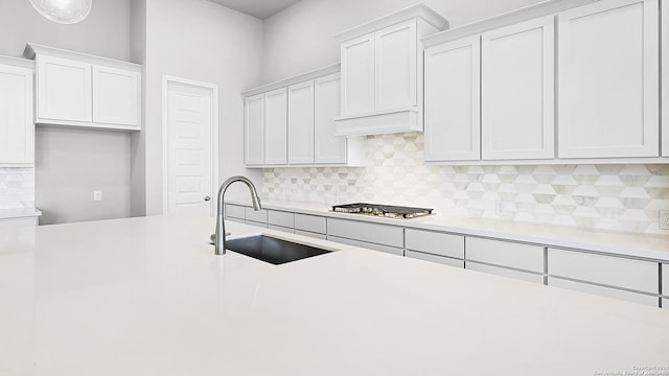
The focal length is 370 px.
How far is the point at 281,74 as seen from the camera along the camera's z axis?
5074 mm

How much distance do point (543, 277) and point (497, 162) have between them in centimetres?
85

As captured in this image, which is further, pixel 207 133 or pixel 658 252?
pixel 207 133

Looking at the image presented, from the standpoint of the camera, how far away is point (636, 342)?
777 mm

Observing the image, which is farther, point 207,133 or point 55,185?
point 207,133

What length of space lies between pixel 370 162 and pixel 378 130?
0.70 meters

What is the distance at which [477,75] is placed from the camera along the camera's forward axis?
268 cm

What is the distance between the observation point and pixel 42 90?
3592 millimetres

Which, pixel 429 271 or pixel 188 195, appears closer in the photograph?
pixel 429 271

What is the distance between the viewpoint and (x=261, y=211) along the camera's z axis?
4371 millimetres

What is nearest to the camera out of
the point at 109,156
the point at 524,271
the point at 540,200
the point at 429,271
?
the point at 429,271

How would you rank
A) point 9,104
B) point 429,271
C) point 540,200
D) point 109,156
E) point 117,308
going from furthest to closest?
point 109,156 → point 9,104 → point 540,200 → point 429,271 → point 117,308

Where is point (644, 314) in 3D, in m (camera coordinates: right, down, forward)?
(0.76, 0.31, 0.92)

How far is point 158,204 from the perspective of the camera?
4.33 meters

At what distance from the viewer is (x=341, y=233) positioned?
3.31 m

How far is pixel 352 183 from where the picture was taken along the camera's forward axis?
13.5ft

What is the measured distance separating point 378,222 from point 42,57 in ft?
11.7

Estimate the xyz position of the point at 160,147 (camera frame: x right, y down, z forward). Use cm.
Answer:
(-202, -47, 434)

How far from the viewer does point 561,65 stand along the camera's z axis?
2.30 meters

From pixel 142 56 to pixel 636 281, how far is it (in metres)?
4.80

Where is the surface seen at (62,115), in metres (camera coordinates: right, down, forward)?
(-2.70, -0.72, 3.71)

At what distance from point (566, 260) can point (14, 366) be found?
2.30 m

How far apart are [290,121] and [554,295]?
3.65 meters
